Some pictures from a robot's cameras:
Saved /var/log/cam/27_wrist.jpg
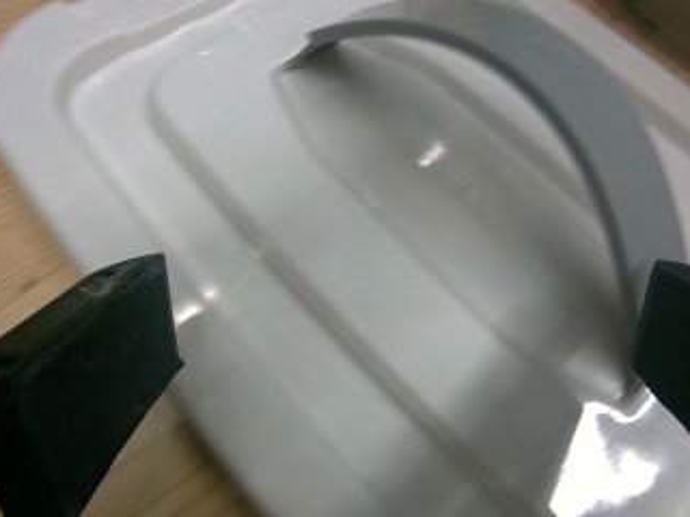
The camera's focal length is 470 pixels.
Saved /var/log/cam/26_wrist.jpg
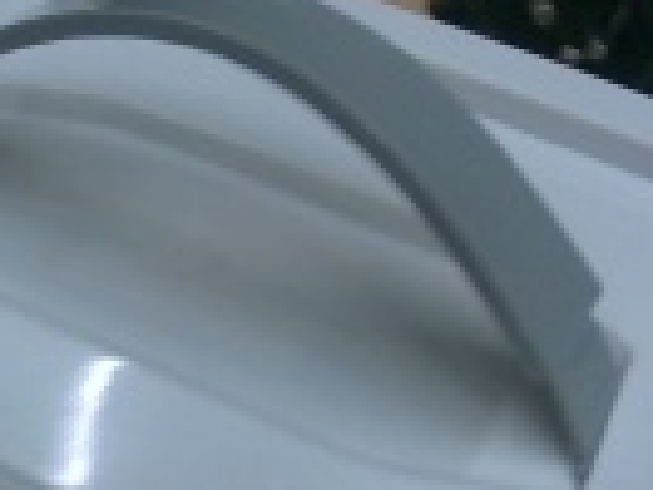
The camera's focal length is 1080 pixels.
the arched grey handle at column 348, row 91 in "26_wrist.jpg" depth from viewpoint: 5.8in
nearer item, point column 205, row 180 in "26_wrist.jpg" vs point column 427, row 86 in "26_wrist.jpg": point column 427, row 86 in "26_wrist.jpg"
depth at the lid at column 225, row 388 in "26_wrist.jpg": 6.2in
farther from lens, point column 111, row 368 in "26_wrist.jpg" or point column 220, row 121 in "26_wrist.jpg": point column 220, row 121 in "26_wrist.jpg"
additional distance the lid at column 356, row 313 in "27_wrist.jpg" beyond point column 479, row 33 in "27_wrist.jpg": 1.0in
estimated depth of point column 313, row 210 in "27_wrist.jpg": 5.1in
